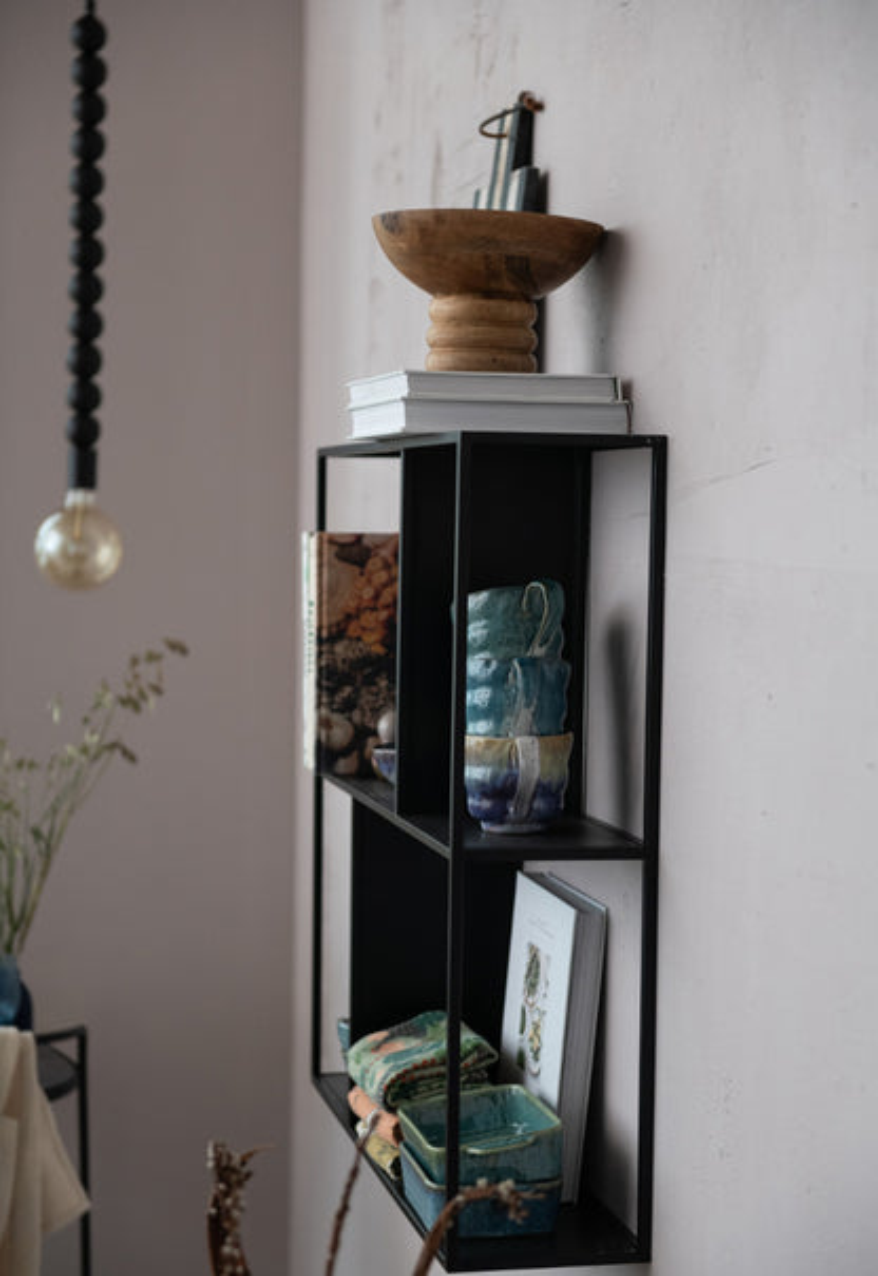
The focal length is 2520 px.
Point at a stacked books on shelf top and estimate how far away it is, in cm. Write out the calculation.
Pixel: (486, 403)
Edges: (349, 403), (630, 403)
Size in pixels = 630 - 349 = 281 px
True size ≈ 23.1 cm
Distance = focal length × true size / size in pixels = 2520 × 23.1 / 281 = 207.2 cm
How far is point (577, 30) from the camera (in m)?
2.197
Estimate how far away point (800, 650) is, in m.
1.819
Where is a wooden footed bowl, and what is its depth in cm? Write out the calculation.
Pixel: (484, 277)
Edges: (397, 268), (570, 277)
Size in pixels = √((570 - 397)² + (277 - 268)²) = 173 px
True size ≈ 14.5 cm
Distance = focal length × true size / size in pixels = 2520 × 14.5 / 173 = 211.2 cm
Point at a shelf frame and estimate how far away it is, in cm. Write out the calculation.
Pixel: (465, 836)
Edges: (478, 437), (535, 1266)
Size in pixels = √((535 - 478)² + (1266 - 437)²) = 831 px
True size ≈ 67.9 cm
Distance = focal length × true size / size in pixels = 2520 × 67.9 / 831 = 205.9 cm
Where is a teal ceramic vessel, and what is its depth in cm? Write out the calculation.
Pixel: (488, 1135)
Edges: (402, 1127), (560, 1142)
Size in pixels = √((560 - 402)² + (1142 - 1127)²) = 159 px
True size ≈ 13.3 cm
Distance = focal length × true size / size in pixels = 2520 × 13.3 / 159 = 210.8 cm
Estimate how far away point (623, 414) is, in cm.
208.0
